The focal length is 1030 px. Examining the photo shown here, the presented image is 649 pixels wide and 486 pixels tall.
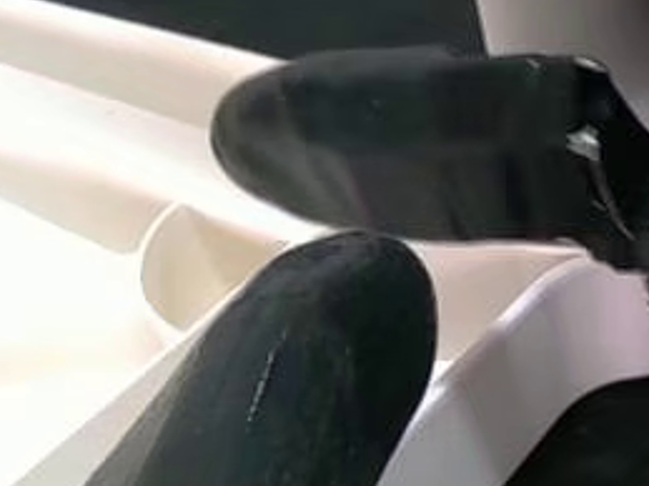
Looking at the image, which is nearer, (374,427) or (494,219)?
(374,427)

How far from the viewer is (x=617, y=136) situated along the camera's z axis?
4.88 inches

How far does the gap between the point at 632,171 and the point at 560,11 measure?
42mm

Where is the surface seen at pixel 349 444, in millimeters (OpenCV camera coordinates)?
(2, 15, 78)

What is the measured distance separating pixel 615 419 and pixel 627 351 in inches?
0.71

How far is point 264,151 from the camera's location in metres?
0.156

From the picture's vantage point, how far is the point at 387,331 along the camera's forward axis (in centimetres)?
9.1

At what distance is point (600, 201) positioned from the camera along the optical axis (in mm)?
124

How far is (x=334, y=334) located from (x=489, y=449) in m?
0.112

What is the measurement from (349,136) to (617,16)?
0.050 meters

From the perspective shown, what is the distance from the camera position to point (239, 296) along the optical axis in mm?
87

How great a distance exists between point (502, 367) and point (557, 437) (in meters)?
0.039

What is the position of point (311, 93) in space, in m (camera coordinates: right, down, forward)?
(-0.002, -0.021, 0.146)

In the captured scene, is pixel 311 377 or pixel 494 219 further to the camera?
pixel 494 219

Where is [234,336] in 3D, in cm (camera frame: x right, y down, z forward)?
(-0.6, 0.7, 7.8)

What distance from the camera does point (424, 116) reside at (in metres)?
0.133

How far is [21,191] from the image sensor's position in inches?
11.65

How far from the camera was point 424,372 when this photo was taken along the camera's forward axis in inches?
4.19

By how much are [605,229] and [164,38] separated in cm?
16.7

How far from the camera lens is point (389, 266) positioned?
0.097m
